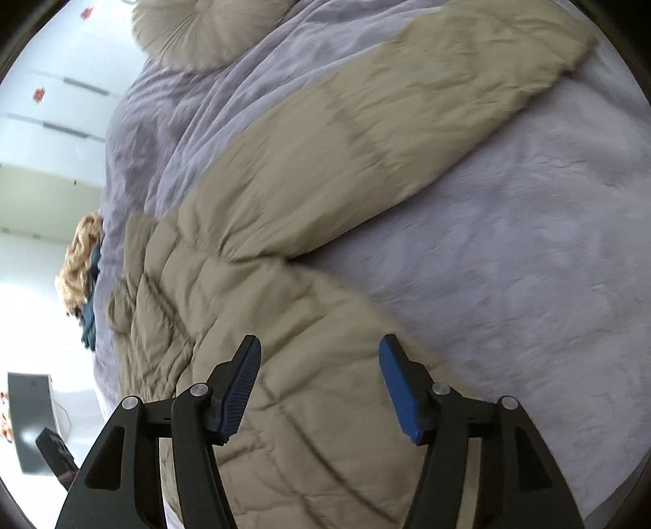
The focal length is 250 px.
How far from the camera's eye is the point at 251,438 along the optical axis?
15.7 centimetres

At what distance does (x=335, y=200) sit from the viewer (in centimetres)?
16.6

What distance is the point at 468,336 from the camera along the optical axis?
0.391ft

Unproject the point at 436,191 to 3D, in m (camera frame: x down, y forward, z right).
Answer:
(-0.058, 0.148, 0.078)

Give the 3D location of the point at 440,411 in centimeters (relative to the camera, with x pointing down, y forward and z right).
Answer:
(4.2, 6.4, 3.8)

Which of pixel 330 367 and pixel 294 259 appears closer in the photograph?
pixel 330 367

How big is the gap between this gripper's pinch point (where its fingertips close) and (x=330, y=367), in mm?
16

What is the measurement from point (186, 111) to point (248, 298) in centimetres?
52.7

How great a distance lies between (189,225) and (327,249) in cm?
18.0

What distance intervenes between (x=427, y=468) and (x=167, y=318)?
0.317 m

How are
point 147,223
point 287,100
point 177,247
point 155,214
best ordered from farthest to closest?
point 155,214 > point 147,223 > point 177,247 > point 287,100

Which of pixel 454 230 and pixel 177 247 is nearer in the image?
pixel 454 230

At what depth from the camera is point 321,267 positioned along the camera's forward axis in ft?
0.602

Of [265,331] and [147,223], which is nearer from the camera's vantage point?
[265,331]

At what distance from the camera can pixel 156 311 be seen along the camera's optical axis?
10.64 inches

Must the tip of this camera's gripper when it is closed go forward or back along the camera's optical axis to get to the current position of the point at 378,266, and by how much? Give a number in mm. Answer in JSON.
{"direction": "forward", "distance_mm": 34}

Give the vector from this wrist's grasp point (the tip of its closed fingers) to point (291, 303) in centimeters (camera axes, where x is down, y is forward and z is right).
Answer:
(-1.9, 4.1, -2.0)

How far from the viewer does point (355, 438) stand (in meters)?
0.114

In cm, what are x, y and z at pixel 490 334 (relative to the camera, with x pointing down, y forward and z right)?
(3.1, 11.2, 9.3)

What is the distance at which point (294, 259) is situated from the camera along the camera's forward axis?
19.3 cm

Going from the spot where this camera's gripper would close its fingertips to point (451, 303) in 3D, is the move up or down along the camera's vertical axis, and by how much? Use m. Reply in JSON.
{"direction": "up", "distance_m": 0.022}

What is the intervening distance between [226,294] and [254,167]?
118 mm

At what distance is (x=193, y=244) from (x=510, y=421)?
0.292m

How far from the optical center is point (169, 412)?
6.5cm

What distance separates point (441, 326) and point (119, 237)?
727 millimetres

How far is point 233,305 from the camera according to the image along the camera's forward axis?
19.6 centimetres

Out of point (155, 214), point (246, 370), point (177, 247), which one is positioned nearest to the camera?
point (246, 370)
